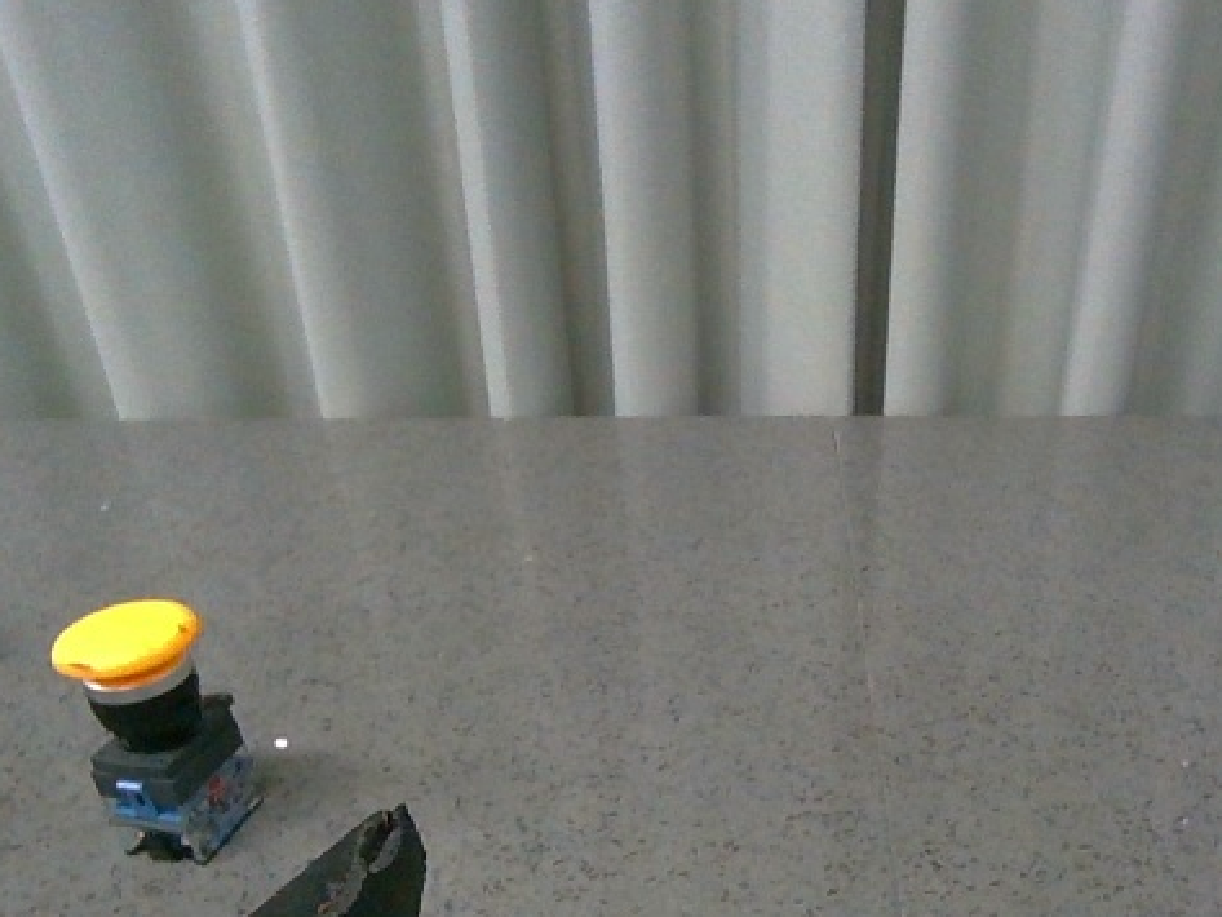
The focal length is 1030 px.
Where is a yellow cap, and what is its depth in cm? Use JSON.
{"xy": [127, 644], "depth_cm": 27.3}
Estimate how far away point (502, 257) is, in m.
0.631
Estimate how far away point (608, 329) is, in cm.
67.1
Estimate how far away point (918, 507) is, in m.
0.539
